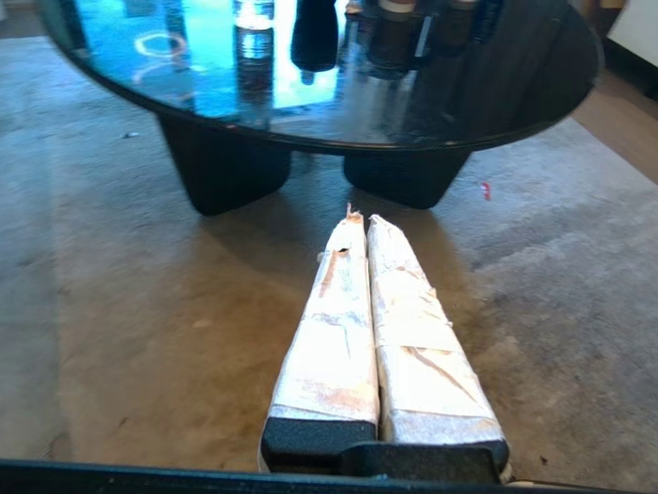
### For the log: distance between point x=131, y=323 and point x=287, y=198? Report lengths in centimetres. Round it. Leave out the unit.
44

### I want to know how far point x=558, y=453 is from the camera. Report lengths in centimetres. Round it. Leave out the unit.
73

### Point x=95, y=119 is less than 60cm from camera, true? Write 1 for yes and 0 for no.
0

